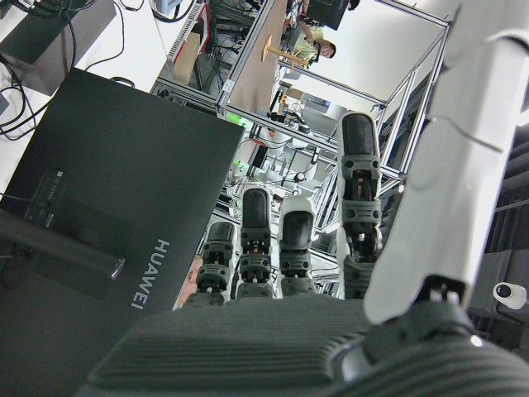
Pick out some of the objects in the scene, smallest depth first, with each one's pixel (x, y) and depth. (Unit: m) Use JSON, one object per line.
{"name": "black monitor", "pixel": [133, 175], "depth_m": 0.599}
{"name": "dark grey box", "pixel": [39, 50], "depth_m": 0.608}

